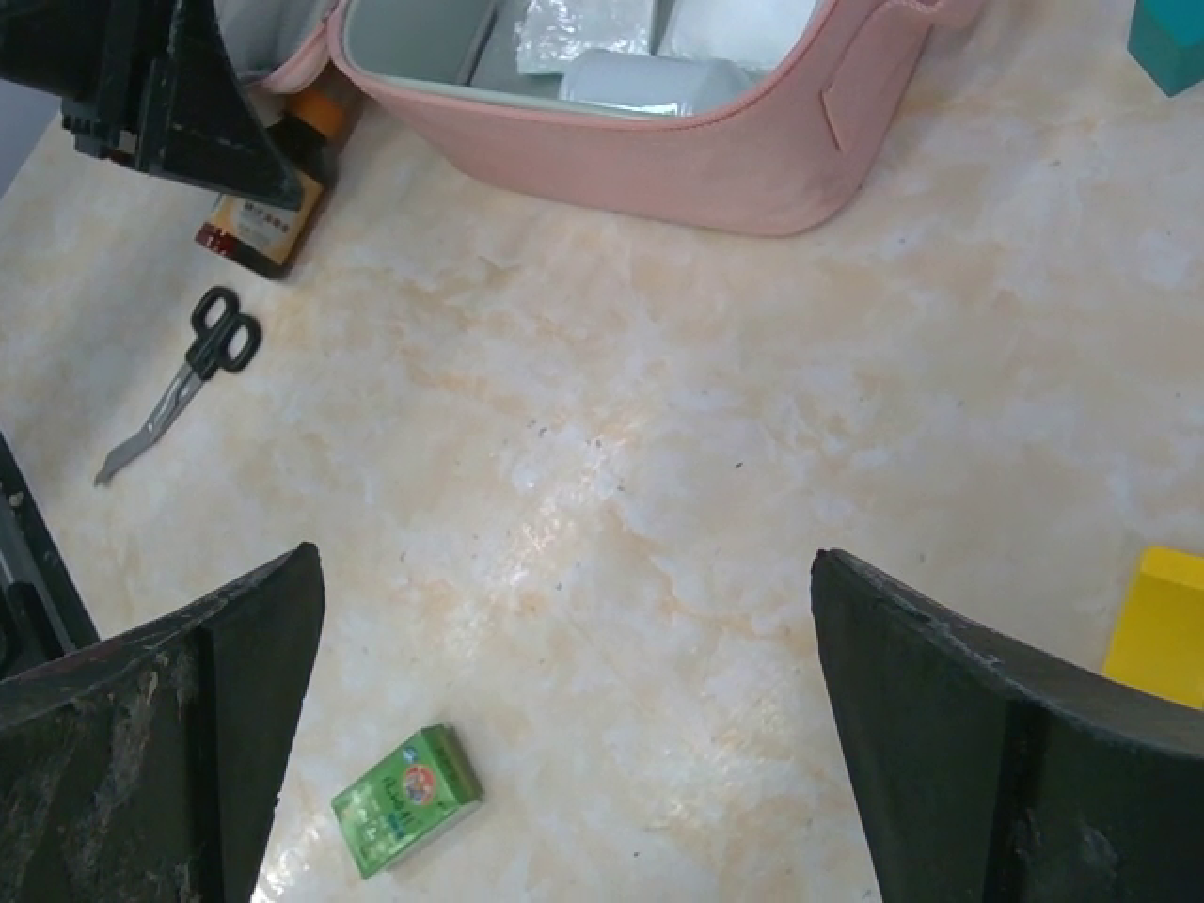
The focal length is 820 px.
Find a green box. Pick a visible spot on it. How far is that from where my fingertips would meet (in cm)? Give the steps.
Where the fingertips would meet: pixel (565, 569), depth ≈ 14.9 cm
Green box: pixel (418, 791), depth ≈ 32.2 cm
Ahead = object depth − fingertip depth = 32.2 − 14.9 = 17.3 cm
Right of the fingertips ≈ -6.3 cm
Down from the fingertips ≈ 11.2 cm
Total distance = √(ahead² + right² + down²) = √(17.3² + (-6.3)² + 11.2²) = 21.6 cm
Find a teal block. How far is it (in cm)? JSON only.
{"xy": [1188, 57], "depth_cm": 25.2}
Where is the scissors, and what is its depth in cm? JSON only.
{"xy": [219, 333], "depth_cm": 46.6}
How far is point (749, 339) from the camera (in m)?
0.318
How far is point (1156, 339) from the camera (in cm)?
25.5
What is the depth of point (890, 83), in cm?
28.7
